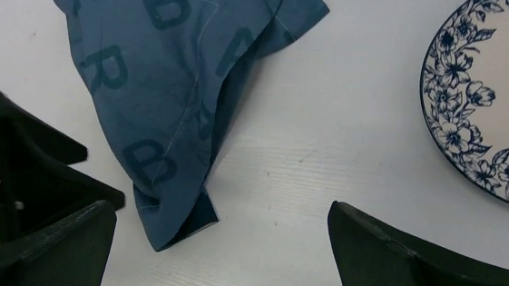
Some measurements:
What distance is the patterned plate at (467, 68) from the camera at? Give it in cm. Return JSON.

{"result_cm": 32.2}

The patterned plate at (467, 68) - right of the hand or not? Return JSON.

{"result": true}

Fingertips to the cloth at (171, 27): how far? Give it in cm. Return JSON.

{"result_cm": 28.0}

